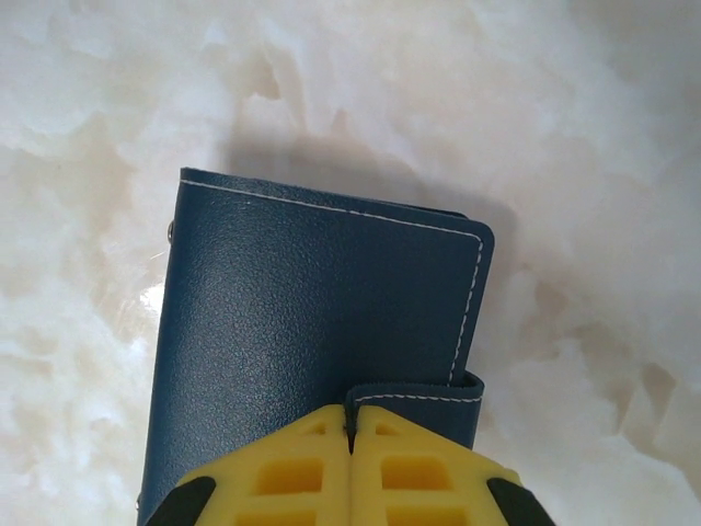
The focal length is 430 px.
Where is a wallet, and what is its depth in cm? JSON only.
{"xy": [310, 300], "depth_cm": 9.9}
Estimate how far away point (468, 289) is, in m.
0.100
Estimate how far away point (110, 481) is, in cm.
13.2
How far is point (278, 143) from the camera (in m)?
0.117
